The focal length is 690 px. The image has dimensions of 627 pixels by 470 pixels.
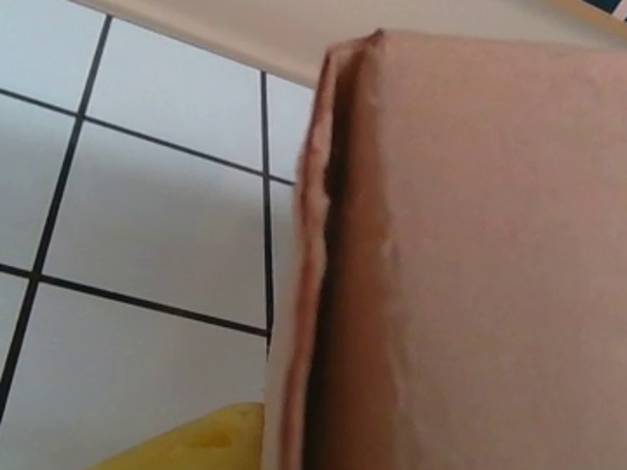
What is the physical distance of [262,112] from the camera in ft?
1.316

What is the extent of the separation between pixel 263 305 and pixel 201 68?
16.6 centimetres

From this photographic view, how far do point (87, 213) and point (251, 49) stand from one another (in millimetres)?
208

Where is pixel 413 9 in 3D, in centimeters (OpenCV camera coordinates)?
(6.5, -14.7, 44.6)

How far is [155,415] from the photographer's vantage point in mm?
248

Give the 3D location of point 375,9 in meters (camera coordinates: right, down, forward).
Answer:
(0.040, -0.147, 0.444)

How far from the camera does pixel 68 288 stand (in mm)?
263

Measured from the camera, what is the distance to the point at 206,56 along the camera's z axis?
41.0 cm

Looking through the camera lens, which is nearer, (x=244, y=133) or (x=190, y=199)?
(x=190, y=199)

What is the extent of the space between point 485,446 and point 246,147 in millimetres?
346

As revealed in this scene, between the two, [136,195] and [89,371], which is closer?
[89,371]

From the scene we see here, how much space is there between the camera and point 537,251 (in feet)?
0.132

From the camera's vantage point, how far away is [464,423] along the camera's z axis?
0.116ft

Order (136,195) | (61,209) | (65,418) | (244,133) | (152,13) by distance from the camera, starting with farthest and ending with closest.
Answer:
(152,13) > (244,133) > (136,195) > (61,209) > (65,418)

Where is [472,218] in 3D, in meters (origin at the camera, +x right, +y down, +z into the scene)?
(0.009, -0.001, 0.041)

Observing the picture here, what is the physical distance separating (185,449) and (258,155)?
301 millimetres

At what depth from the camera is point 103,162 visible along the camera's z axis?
1.034 ft

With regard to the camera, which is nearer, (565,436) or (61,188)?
(565,436)

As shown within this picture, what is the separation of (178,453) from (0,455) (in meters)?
0.165

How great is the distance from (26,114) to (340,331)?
31.0 centimetres

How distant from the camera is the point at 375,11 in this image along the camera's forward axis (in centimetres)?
44.5

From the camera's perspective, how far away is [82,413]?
0.771ft

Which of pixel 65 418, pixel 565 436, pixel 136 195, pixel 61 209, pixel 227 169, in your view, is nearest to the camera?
pixel 565 436
